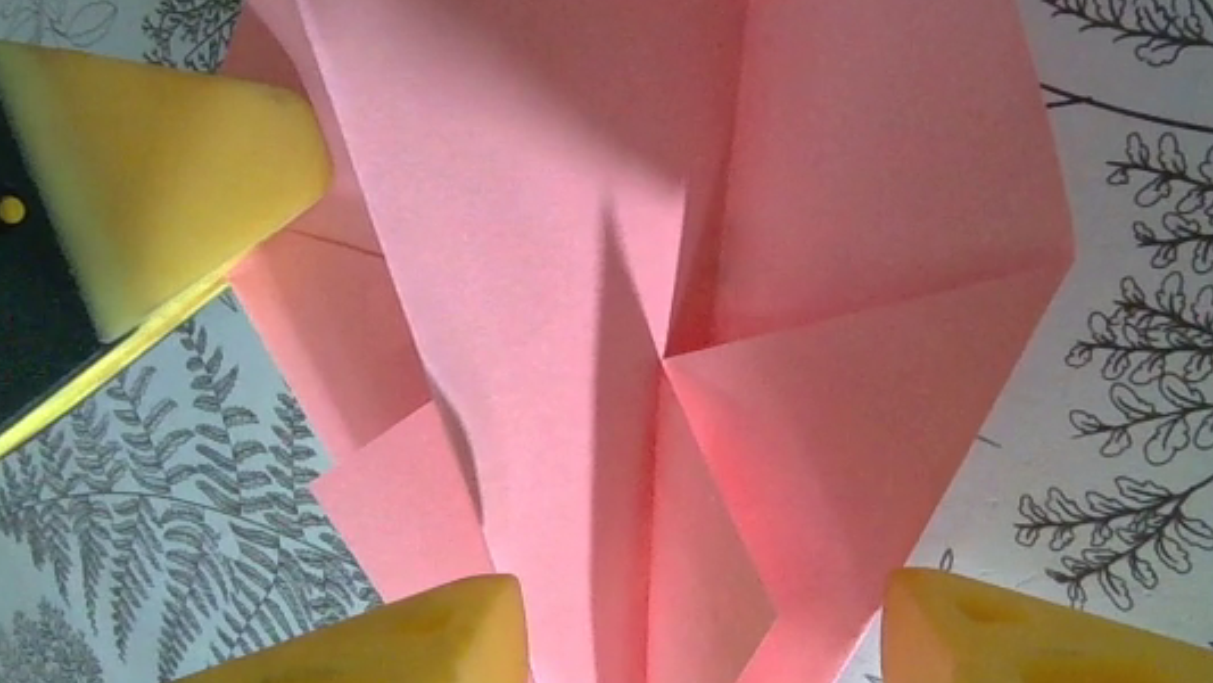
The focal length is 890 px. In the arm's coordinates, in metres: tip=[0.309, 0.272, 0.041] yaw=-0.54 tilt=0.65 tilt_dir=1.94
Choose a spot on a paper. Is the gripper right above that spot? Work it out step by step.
Paper: pixel (654, 39)
Where the gripper would land: (783, 557)
Offset right in the picture ≈ -0.015 m
Offset up in the picture ≈ 0.063 m
Picture right, in the arm's axes = (cos(yaw), sin(yaw)) = (cos(-0.54), sin(-0.54)) = (0.858, -0.514)
Picture up, in the arm's axes = (-sin(yaw), cos(yaw)) = (0.514, 0.858)
Move = offset right × picture right + offset up × picture up = -0.015 × (0.858, -0.514) + 0.063 × (0.514, 0.858) = (0.020, 0.062) m
Goal = tip + move = (0.309, 0.272) + (0.020, 0.062) = (0.329, 0.334) m
Distance to move = √(0.020² + 0.062²) = 0.065 m
Lined up (within 0.02 m)? 0.065 ≥ 0.02, so no
